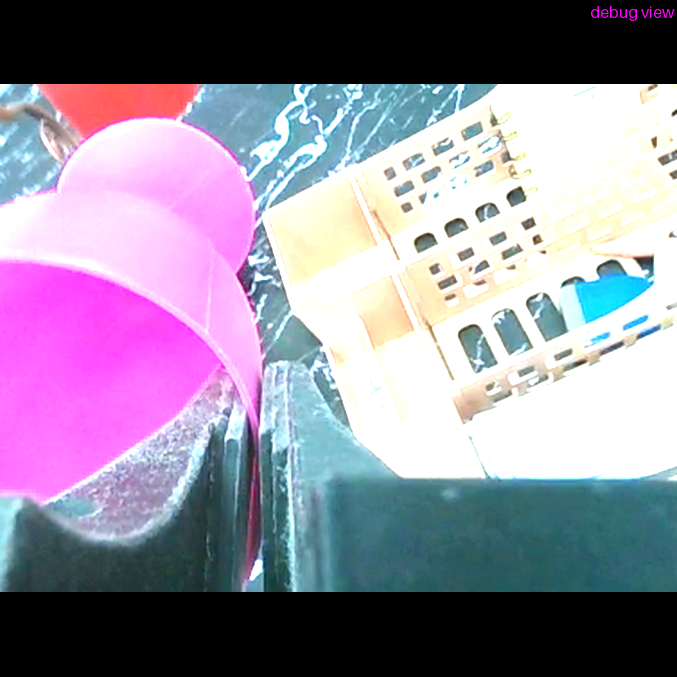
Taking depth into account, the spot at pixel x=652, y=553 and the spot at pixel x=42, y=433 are 6.4 in apart.
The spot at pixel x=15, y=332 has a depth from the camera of 6.5 in.
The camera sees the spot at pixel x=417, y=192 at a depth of 18.9 in.
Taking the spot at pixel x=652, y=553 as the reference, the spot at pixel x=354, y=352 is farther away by 17.2 in.
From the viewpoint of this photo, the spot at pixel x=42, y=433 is 6.7 in away.
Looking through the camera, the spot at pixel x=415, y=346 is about 18.2 in away.
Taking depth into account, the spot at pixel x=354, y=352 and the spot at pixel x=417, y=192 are 4.6 in apart.
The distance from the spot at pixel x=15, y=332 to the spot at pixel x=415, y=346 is 12.7 in.
